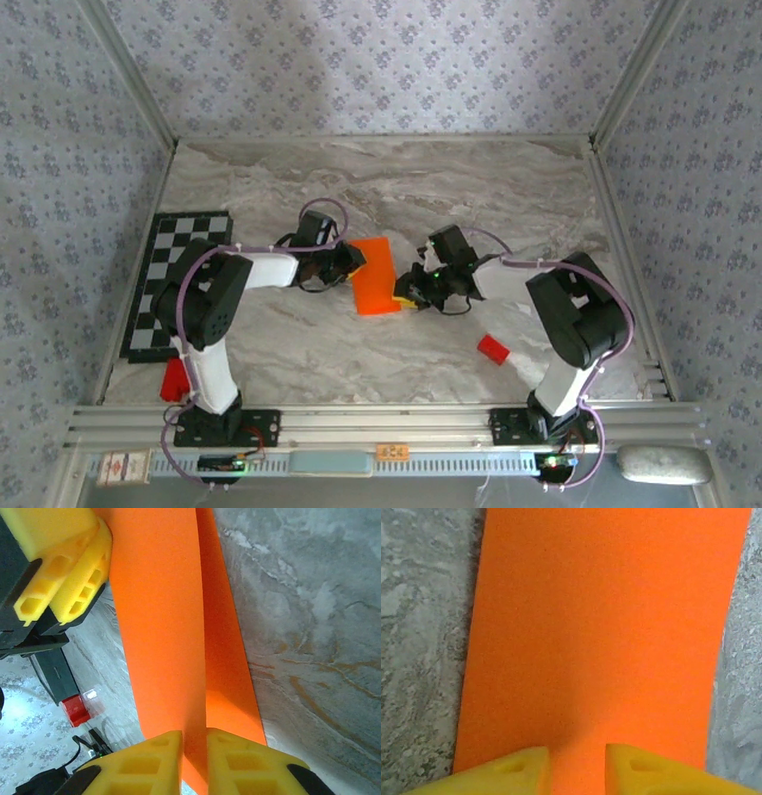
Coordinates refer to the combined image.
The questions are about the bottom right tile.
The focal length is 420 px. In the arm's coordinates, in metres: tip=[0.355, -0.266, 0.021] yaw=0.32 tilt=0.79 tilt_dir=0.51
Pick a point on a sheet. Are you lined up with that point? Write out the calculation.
Sheet: at (606, 600)
Going straight down, the gripper lands at: (562, 759)
Offset right in the picture ≈ 0.013 m
Offset up in the picture ≈ 0.036 m
Picture right, in the arm's axes = (cos(yaw), sin(yaw)) = (cos(0.32), sin(0.32)) = (0.949, 0.315)
Picture up, in the arm's axes = (-sin(yaw), cos(yaw)) = (-0.315, 0.949)
Move = offset right × picture right + offset up × picture up = 0.013 × (0.949, 0.315) + 0.036 × (-0.315, 0.949) = (0.001, 0.038) m
New position = tip + move = (0.355, -0.266) + (0.001, 0.038) = (0.356, -0.228) m
Length of the move = √(0.001² + 0.038²) = 0.038 m
Lined up (within 0.02 m)? 0.038 ≥ 0.02, so no
